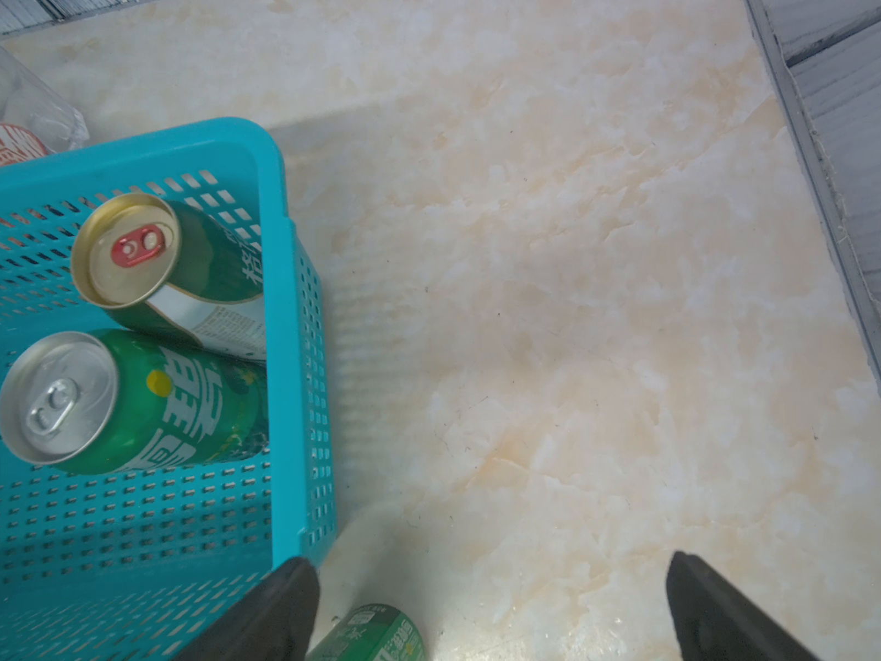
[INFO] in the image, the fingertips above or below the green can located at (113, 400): Below.
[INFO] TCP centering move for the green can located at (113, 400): Left by 6.4 inches, then up by 0.0 inches.
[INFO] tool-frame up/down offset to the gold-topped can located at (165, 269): Up by 1.7 inches.
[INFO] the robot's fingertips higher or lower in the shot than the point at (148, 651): Higher.
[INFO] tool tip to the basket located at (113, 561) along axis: 4.1 inches.
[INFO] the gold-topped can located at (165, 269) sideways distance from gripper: Left by 5.9 inches.
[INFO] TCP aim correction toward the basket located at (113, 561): Left by 10.6 inches, then down by 5.9 inches.
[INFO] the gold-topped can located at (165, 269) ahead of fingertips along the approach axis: 4.0 inches.
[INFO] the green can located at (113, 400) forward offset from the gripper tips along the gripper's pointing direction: 2.6 inches.
